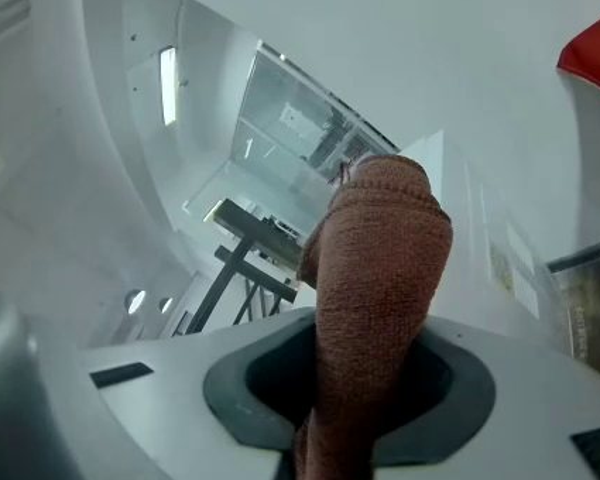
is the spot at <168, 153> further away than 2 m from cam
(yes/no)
Yes.

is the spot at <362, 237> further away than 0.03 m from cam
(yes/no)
Yes.

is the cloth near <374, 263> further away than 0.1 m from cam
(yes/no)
No.

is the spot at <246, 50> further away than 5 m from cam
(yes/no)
No.

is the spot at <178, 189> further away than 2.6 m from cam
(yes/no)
Yes.

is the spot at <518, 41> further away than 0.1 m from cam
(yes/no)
Yes.

